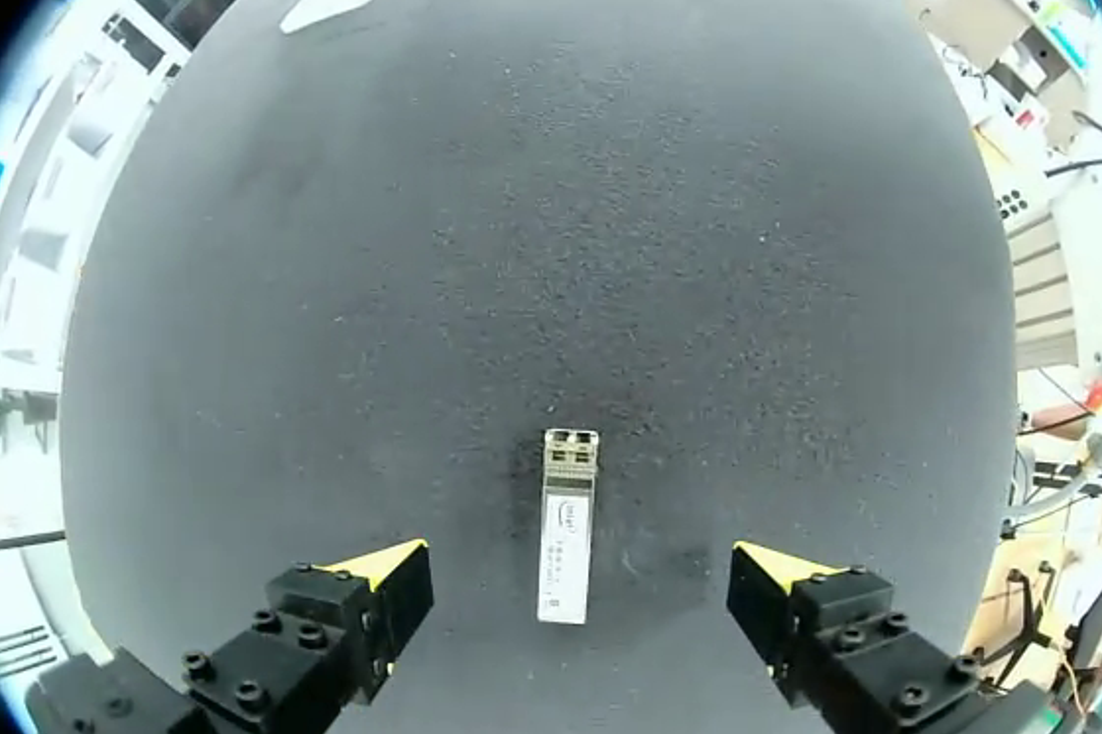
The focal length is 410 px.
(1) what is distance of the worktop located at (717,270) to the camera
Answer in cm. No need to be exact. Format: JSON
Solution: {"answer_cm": 12}
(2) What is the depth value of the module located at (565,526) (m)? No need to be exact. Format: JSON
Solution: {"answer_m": 0.11}
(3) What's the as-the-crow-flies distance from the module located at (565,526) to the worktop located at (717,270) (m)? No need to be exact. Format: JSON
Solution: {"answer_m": 0.09}
